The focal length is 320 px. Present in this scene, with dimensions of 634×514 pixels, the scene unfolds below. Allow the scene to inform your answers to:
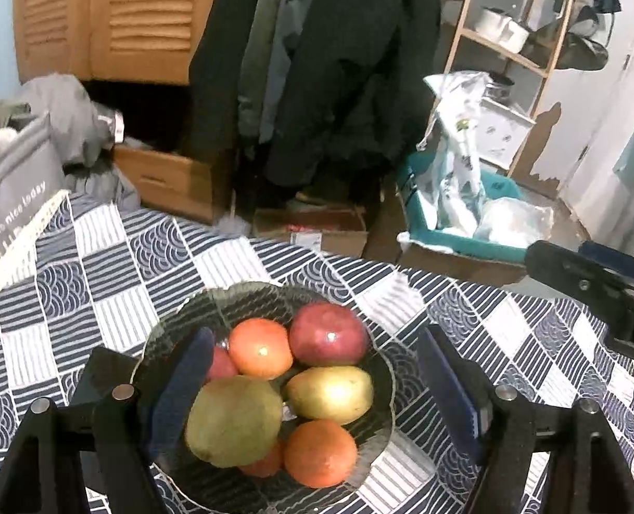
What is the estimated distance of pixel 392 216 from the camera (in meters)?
0.678

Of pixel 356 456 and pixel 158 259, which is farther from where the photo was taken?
pixel 158 259

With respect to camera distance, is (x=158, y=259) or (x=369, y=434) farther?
(x=158, y=259)

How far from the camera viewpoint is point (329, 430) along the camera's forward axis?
0.243 m

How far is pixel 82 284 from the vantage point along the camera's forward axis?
32.6 centimetres

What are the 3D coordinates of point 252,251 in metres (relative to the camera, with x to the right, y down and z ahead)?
(-0.082, -0.006, 0.399)

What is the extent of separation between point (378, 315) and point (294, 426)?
164 mm

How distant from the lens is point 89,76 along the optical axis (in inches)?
22.67

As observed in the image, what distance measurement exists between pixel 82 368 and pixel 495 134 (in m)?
0.960

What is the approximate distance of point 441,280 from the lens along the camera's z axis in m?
0.425

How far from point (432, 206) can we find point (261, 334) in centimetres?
49.4

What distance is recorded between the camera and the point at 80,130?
0.533 m

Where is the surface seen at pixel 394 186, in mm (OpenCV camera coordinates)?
(174, -156, 686)

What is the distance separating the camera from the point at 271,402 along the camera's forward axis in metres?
0.219

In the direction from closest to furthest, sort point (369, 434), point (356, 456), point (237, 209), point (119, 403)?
1. point (119, 403)
2. point (356, 456)
3. point (369, 434)
4. point (237, 209)

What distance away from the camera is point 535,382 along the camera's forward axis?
0.366 meters

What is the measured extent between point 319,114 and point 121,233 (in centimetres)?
37.5

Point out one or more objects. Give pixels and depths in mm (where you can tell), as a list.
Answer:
- table [513,338]: 405 mm
- dark red apple [328,333]: 276 mm
- yellow-green pear [330,393]: 260 mm
- green pear [236,420]: 199 mm
- orange [261,348]: 285 mm
- glass bowl [383,390]
